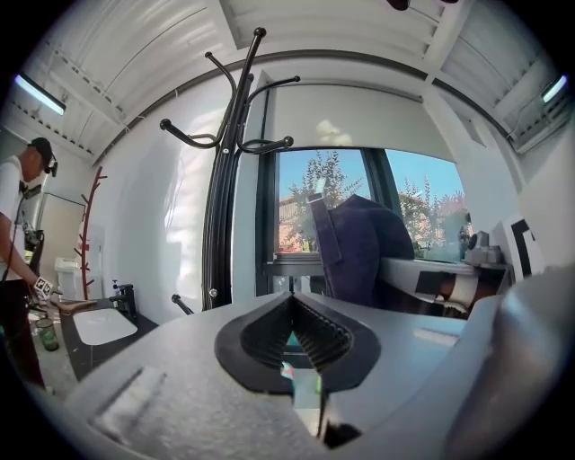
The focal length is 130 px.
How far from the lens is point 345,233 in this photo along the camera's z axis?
12.4 cm

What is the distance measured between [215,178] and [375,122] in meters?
1.088

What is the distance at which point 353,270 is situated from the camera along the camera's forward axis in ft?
0.368

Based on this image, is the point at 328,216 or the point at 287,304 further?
the point at 328,216

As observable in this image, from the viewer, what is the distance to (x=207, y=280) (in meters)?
0.187

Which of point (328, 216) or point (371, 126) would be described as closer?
point (328, 216)

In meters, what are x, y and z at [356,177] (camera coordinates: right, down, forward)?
(0.418, -0.316, 0.765)

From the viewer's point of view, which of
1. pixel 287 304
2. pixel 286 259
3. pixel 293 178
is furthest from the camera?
pixel 293 178

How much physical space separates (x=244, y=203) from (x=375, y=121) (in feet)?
3.344

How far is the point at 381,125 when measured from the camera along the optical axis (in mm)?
693

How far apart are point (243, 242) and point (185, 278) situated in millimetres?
295

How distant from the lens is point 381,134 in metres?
0.683

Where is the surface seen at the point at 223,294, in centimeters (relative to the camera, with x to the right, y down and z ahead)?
(-10.2, 10.3, 18.7)

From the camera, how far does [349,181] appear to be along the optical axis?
764 millimetres

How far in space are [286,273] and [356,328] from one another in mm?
671

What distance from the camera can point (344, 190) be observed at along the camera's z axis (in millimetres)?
758

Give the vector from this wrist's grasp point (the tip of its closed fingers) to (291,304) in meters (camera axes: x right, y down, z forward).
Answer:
(-0.006, 0.006, -0.012)

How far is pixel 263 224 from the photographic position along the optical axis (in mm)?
730

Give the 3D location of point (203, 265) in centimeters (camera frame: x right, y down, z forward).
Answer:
(-13.8, 6.1, 19.5)

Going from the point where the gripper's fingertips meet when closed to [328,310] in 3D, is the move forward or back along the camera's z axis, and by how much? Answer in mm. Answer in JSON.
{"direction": "back", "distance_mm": 34}

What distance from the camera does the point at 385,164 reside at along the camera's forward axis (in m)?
0.690

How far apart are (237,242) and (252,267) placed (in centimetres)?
18.5

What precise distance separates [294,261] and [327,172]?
1.861 feet

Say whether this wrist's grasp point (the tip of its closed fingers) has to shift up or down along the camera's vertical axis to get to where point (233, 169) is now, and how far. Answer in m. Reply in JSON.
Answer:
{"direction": "up", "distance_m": 0.166}

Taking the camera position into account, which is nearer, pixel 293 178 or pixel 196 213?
pixel 196 213

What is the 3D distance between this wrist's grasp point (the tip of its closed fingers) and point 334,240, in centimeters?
5.6

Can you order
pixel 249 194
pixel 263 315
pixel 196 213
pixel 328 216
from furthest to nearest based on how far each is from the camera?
pixel 249 194
pixel 196 213
pixel 328 216
pixel 263 315
